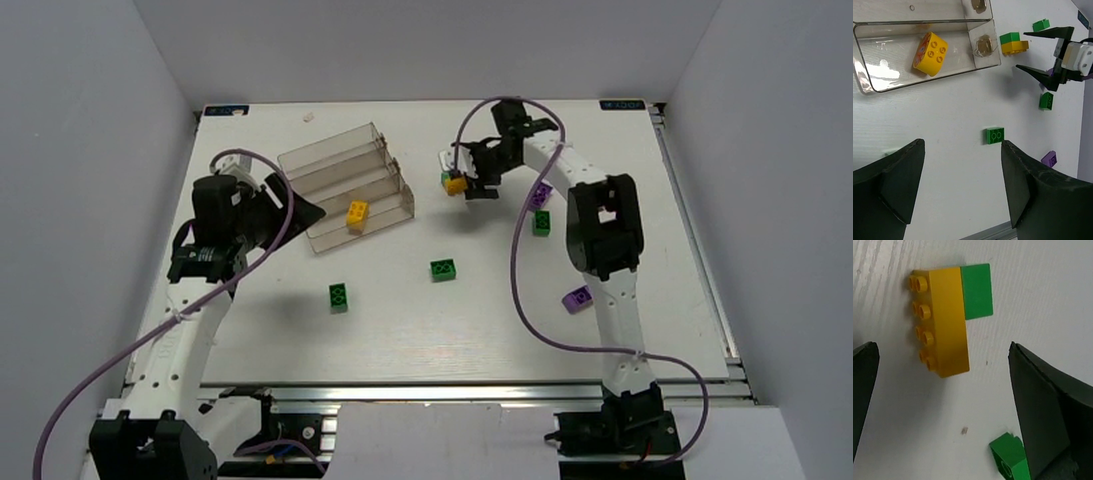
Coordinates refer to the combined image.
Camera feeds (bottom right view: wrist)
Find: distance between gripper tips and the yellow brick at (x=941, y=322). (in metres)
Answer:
0.017 metres
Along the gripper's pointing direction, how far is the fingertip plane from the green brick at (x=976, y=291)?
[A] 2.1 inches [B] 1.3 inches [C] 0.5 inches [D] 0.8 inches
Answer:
B
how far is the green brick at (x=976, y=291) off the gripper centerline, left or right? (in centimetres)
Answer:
Right by 1.9 centimetres
